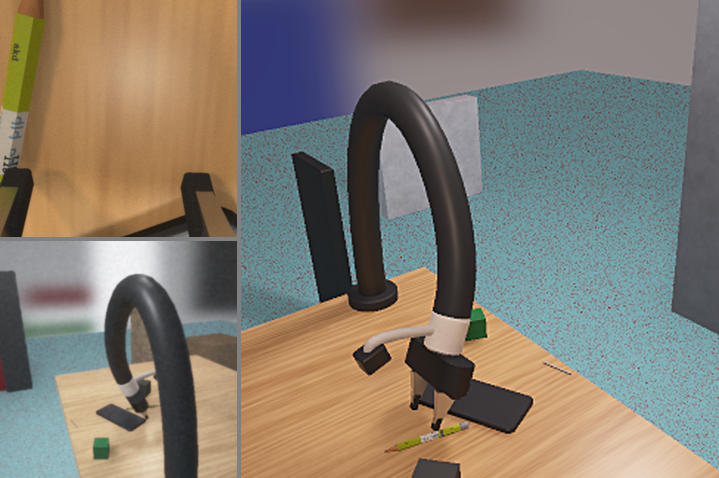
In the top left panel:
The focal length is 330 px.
Q: How far must I translate sideways so my jaws align with the pencil (m)?
A: left 0.028
Q: From the camera, how far is the pencil (m)?
A: 0.103
